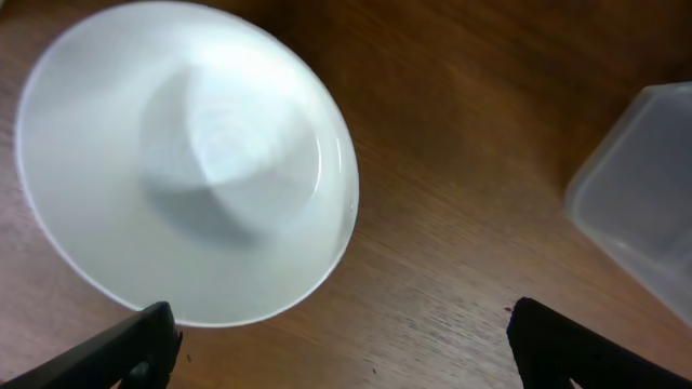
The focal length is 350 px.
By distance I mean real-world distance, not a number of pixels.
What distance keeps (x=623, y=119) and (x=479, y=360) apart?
149 mm

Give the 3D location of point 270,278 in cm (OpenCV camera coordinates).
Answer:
(-3.6, 3.9, 16.6)

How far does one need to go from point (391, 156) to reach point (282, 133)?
0.172 feet

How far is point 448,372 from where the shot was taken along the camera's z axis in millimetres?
210

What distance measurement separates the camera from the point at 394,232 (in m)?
0.180

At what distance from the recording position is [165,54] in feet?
0.491

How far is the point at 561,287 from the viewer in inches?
7.49

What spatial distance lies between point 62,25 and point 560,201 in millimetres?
243

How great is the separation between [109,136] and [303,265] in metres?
0.103

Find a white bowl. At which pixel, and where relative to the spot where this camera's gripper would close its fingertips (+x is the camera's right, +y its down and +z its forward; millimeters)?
(185, 162), offset (-77, -50, 74)

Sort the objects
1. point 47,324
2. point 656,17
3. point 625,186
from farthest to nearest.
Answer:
point 47,324, point 625,186, point 656,17

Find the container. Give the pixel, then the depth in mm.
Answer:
(638,205), 174 mm

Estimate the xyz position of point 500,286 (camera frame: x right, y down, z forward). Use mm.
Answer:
(83, 50, 190)

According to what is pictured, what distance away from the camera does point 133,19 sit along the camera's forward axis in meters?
0.127

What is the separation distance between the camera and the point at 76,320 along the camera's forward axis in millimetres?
200

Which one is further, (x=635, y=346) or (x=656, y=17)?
(x=635, y=346)

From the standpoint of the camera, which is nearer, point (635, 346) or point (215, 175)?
point (215, 175)

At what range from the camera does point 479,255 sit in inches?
7.26

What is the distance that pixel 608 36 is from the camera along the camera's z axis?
0.149 m
